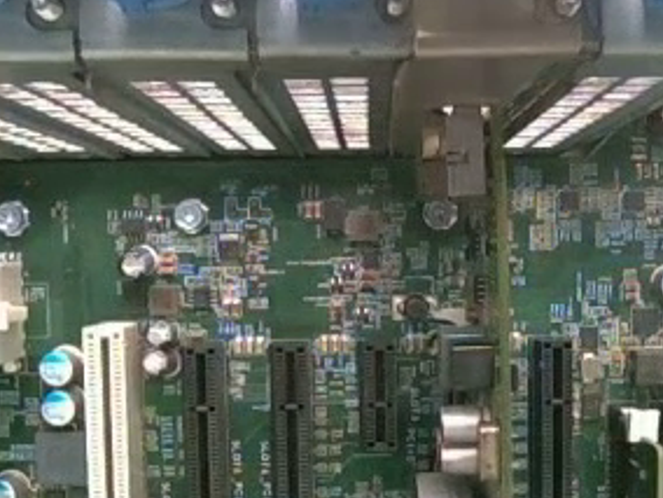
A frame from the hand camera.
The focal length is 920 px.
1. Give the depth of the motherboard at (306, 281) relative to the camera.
About 21.9 cm.
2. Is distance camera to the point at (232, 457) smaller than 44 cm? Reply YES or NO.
YES
